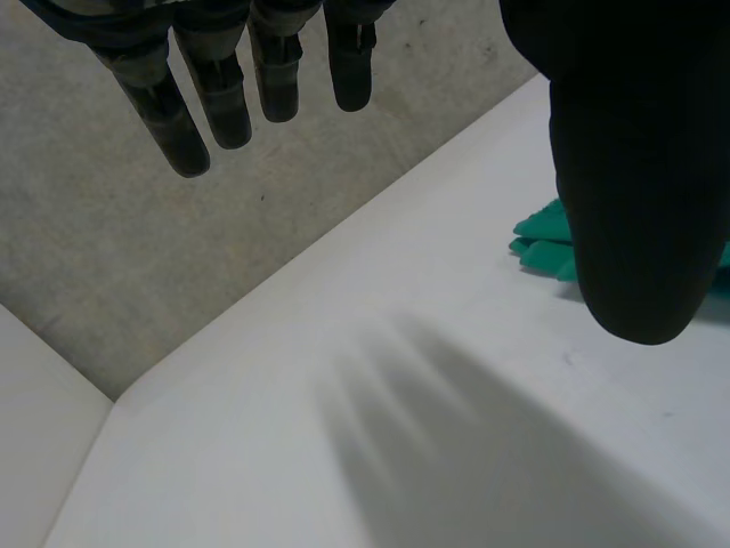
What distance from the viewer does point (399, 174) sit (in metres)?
0.706

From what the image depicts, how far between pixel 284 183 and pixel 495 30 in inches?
16.10

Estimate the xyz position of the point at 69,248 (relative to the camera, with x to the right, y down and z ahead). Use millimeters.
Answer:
(-402, -40, 601)

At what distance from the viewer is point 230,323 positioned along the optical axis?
61.0 cm

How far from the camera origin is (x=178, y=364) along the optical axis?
595 millimetres

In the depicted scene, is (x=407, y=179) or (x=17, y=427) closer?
(x=17, y=427)

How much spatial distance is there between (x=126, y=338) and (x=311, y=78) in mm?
463

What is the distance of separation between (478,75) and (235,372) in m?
0.576

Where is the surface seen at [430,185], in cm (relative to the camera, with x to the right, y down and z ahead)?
(8.4, -12.1, 58.7)

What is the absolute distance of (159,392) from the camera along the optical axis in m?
0.551

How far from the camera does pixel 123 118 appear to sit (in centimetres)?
58.3

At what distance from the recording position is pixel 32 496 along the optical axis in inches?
16.96

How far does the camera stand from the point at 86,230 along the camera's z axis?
0.602 meters

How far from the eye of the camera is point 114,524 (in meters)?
0.352

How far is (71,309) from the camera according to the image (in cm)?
62.0

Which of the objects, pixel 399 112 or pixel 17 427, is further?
pixel 399 112

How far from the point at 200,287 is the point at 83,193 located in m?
0.194

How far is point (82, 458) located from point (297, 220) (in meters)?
0.406

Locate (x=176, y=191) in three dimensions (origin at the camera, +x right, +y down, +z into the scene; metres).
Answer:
(-0.265, -0.121, 0.622)

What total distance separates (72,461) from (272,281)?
321 mm

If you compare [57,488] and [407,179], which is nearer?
[57,488]
